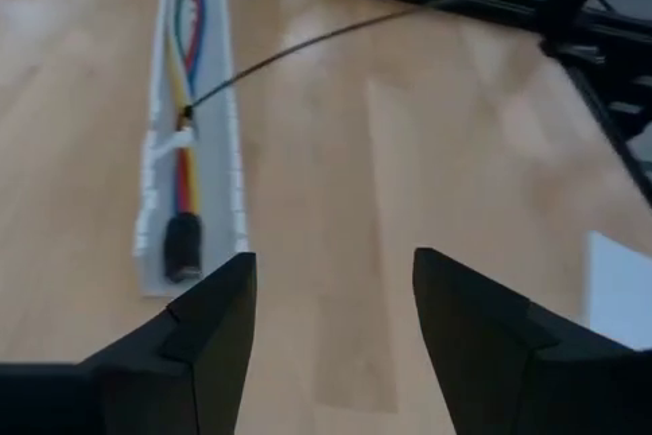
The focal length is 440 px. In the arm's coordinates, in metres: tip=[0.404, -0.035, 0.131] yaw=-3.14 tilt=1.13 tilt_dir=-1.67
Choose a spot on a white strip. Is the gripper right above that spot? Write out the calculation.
White strip: pixel (625, 309)
Where the gripper would land: (256, 430)
Offset right in the picture ≈ 0.247 m
Offset up in the picture ≈ 0.089 m
Picture right, in the arm's axes = (cos(yaw), sin(yaw)) = (cos(-3.14), sin(-3.14)) = (-1.000, -0.002)
Picture up, in the arm's axes = (-sin(yaw), cos(yaw)) = (0.002, -1.000)
Move = offset right * picture right + offset up * picture up = 0.247 * (-1.000, -0.002) + 0.089 * (0.002, -1.000) = (-0.247, -0.089) m
Goal = tip + move = (0.404, -0.035) + (-0.247, -0.089) = (0.157, -0.124) m
Length of the move = sqrt((-0.247)^2 + (-0.089)^2) = 0.263 m
Lined up (within 0.02 m)? 0.263 >= 0.02, so no
